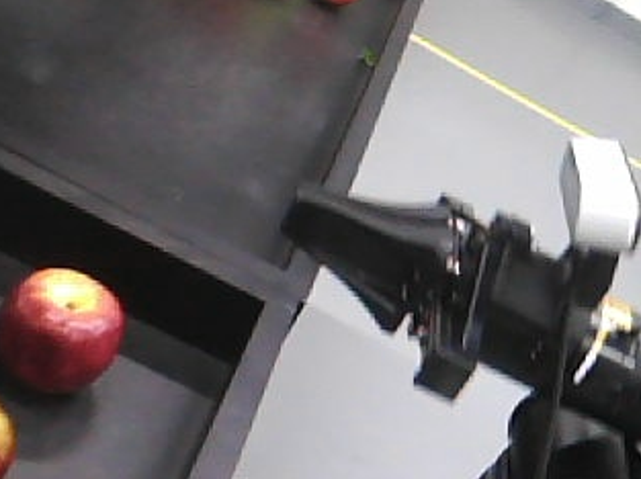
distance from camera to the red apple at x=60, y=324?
about 64.7 cm

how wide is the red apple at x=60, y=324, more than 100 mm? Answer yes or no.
no

